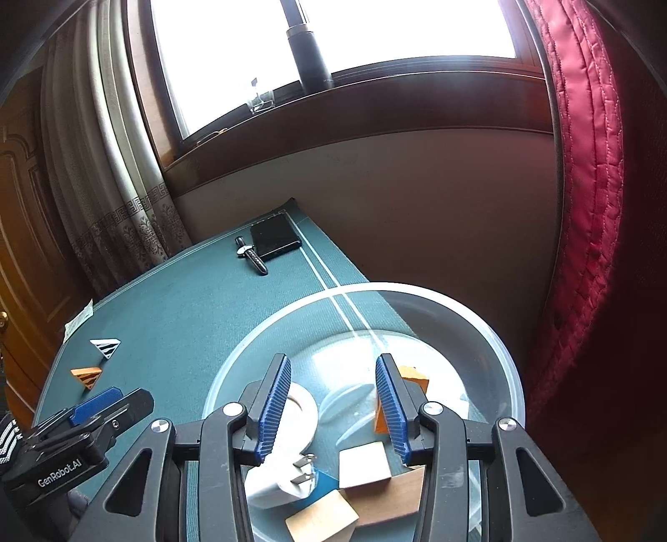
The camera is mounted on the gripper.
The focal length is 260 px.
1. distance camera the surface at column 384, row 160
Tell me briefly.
Looking through the camera, the surface at column 384, row 160 is about 449 millimetres away.
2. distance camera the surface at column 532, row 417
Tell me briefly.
Looking through the camera, the surface at column 532, row 417 is about 363 millimetres away.
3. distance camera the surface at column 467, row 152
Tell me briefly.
Looking through the camera, the surface at column 467, row 152 is about 378 millimetres away.
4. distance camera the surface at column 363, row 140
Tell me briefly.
Looking through the camera, the surface at column 363, row 140 is about 436 millimetres away.
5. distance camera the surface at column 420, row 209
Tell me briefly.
Looking through the camera, the surface at column 420, row 209 is about 488 millimetres away.
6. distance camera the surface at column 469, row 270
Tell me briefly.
Looking through the camera, the surface at column 469, row 270 is about 529 millimetres away.
